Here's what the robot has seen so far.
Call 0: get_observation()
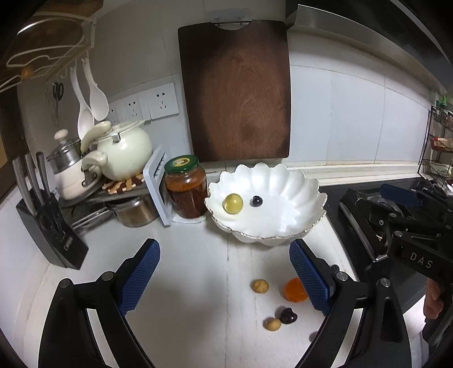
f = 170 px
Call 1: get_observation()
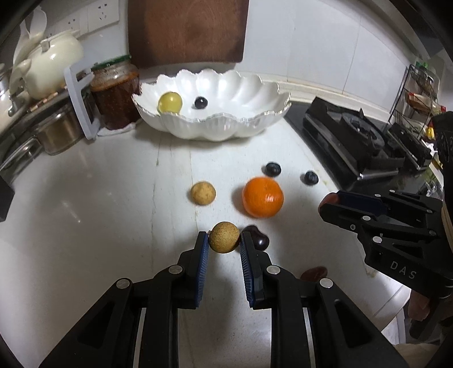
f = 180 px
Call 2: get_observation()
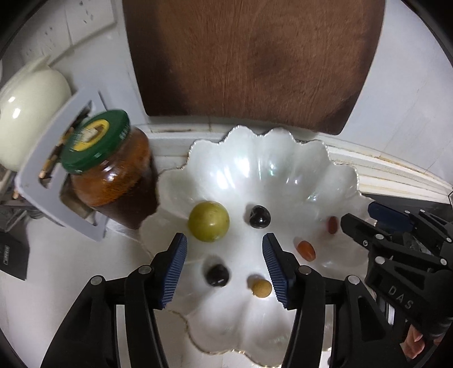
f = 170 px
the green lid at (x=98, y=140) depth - 4.6 inches
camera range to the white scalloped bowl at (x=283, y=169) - 10.0 inches
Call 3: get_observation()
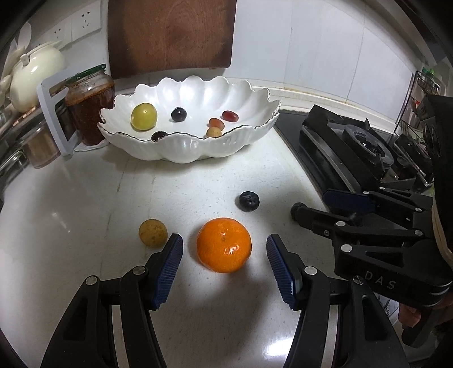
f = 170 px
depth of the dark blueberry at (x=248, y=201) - 7.0 inches
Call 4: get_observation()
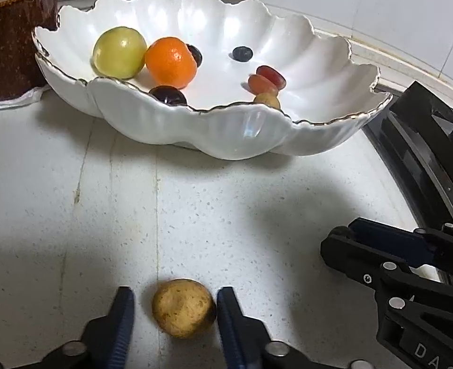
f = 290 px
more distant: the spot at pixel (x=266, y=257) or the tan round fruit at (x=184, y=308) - the spot at pixel (x=266, y=257)
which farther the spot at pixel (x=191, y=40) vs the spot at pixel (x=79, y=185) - the spot at pixel (x=191, y=40)
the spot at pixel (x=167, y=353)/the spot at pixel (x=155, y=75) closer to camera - the spot at pixel (x=167, y=353)
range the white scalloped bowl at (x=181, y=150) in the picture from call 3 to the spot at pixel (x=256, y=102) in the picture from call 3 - 8.0 inches
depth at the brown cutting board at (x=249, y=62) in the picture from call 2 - 5.5 inches
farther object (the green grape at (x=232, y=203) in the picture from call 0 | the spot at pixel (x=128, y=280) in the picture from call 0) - the green grape at (x=232, y=203) in the picture from call 0
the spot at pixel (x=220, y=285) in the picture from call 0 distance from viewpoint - 11.4 inches
